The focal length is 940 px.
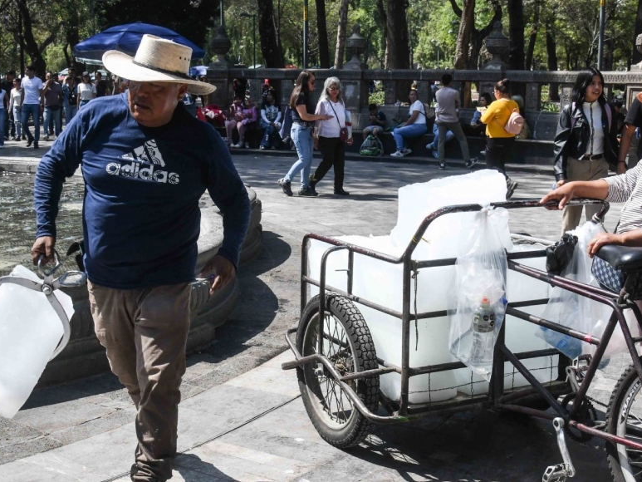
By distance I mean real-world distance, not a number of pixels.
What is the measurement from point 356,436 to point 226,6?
69.5 meters

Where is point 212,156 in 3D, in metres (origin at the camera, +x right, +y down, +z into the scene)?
(-0.44, -0.34, 3.85)

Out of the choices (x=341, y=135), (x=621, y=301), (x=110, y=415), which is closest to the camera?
(x=621, y=301)

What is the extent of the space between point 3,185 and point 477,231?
9826 millimetres

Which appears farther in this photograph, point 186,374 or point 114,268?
point 186,374

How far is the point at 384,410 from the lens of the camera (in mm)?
4451

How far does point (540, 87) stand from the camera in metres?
18.4

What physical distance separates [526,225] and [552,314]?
7.09m

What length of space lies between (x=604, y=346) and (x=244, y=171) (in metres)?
13.3

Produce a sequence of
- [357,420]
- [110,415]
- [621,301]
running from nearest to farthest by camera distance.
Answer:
[621,301] → [357,420] → [110,415]

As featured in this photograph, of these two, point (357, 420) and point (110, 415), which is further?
point (110, 415)

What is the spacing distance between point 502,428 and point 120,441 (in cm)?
188

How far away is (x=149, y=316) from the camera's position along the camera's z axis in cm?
376

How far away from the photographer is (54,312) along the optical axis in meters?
3.88

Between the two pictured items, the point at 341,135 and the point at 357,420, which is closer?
the point at 357,420

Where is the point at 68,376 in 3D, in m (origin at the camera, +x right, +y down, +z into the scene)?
(-1.45, 0.78, 5.44)

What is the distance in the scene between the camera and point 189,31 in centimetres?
4025

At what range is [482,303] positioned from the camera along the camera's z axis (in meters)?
3.89

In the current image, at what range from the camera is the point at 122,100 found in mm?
3819

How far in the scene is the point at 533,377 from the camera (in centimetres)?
398

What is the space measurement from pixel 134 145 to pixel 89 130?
22 centimetres

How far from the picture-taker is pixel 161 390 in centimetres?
380

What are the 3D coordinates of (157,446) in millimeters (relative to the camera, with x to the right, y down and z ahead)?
(-669, 841, 3859)
